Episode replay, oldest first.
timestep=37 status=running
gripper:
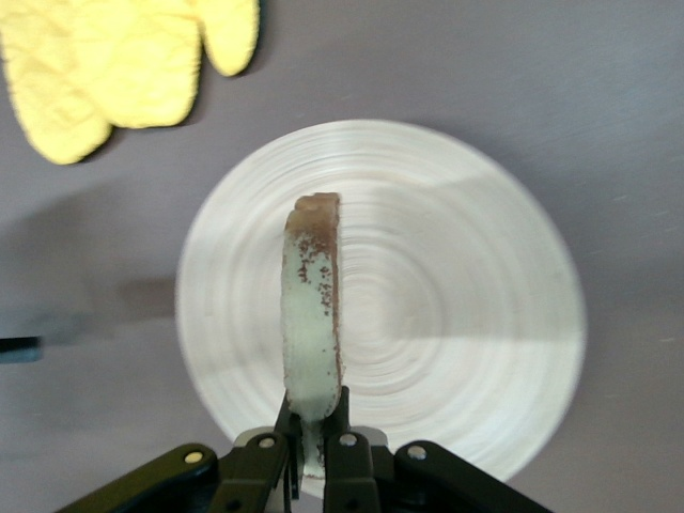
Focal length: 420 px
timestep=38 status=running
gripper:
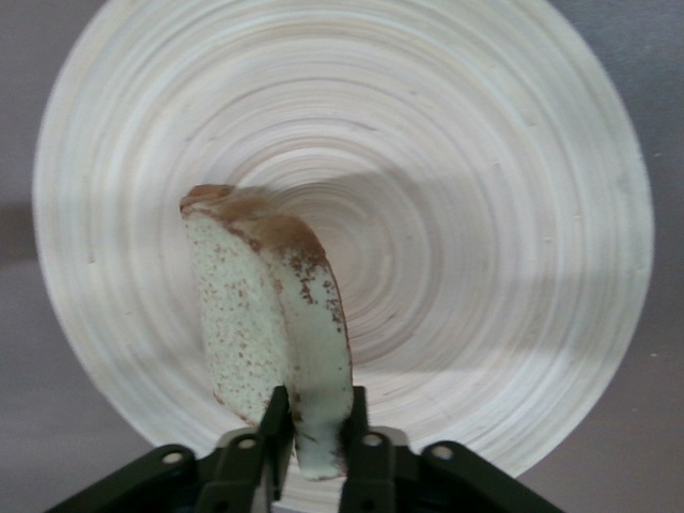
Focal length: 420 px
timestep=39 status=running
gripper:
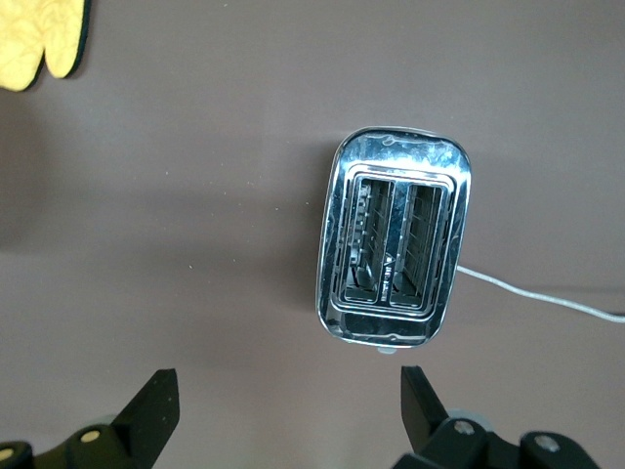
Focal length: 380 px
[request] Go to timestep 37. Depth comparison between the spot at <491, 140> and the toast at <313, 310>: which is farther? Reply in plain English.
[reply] I'd go with the spot at <491, 140>.
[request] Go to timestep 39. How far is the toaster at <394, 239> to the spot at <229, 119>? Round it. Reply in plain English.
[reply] Estimated: 33 cm.
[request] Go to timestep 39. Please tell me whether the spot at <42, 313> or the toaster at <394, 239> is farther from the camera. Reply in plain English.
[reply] I'd go with the spot at <42, 313>.
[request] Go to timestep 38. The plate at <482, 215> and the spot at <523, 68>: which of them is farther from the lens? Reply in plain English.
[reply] That would be the plate at <482, 215>.
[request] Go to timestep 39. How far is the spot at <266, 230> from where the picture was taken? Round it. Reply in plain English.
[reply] 61 cm, roughly.
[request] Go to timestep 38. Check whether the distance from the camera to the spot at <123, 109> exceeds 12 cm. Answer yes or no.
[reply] Yes
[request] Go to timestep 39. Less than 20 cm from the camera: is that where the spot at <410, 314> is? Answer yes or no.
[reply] No
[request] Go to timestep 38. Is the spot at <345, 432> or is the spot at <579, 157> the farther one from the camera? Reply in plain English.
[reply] That's the spot at <579, 157>.
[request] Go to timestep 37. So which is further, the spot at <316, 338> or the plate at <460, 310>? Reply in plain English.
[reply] I'd go with the plate at <460, 310>.
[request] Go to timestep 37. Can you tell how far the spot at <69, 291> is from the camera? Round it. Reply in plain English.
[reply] Estimated at 42 cm.
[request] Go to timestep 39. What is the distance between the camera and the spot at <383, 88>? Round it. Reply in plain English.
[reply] Estimated at 56 cm.
